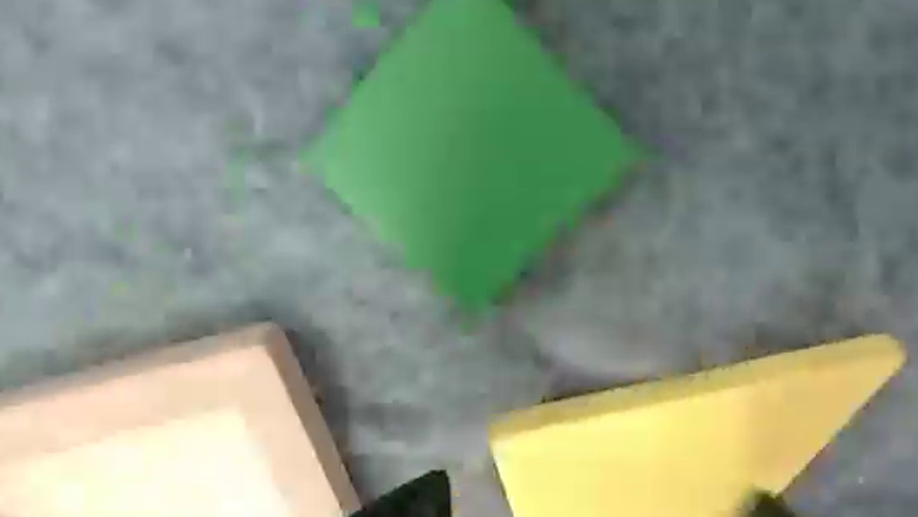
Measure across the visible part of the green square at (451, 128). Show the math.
Real size: about 3.7 cm
Edge pixels: (379, 53), (554, 236)
Apparent size = sqrt((554 - 379)^2 + (236 - 53)^2) = 253 px
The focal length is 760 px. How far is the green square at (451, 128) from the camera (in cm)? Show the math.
Distance from the camera = focal length * real size / apparent size = 760 * 3.7 / 253 = 11.1 cm
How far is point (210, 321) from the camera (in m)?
0.140
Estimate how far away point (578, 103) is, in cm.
11.1
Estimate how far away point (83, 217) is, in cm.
13.3
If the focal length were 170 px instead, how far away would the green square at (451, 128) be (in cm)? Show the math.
Distance from the camera = focal length * real size / apparent size = 170 * 3.7 / 253 = 2.5 cm
